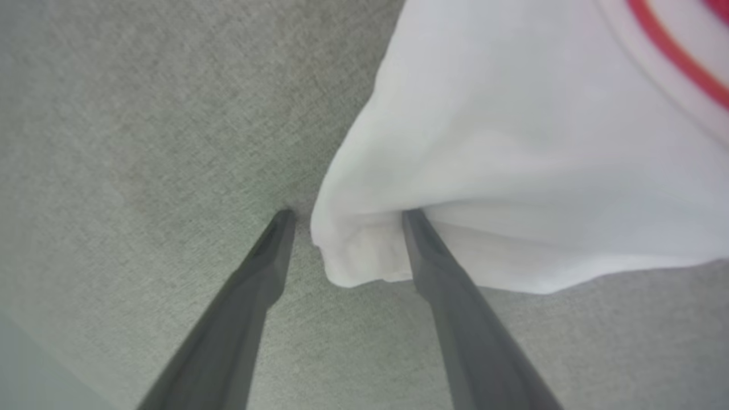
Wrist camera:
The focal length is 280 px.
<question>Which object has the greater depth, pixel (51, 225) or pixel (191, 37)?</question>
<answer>pixel (51, 225)</answer>
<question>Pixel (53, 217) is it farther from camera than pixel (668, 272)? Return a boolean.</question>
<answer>true</answer>
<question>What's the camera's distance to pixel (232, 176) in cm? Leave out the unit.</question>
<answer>9.6</answer>
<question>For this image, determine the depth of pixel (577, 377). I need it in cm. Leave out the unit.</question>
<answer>11.1</answer>
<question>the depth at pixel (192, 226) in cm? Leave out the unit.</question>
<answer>10.8</answer>
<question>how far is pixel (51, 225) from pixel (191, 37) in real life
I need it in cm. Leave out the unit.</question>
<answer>12.5</answer>
